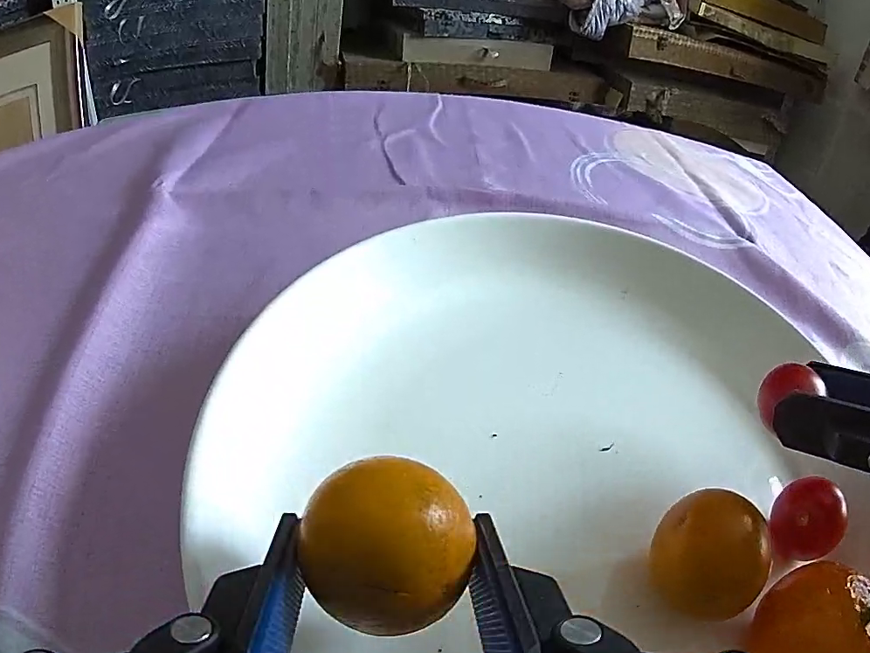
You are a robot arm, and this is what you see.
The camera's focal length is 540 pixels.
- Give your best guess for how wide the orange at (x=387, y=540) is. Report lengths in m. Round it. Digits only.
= 0.03
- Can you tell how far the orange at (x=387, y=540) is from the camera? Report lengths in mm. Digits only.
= 95
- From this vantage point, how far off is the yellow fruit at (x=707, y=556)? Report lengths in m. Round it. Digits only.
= 0.12
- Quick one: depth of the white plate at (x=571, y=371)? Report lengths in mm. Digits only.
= 206
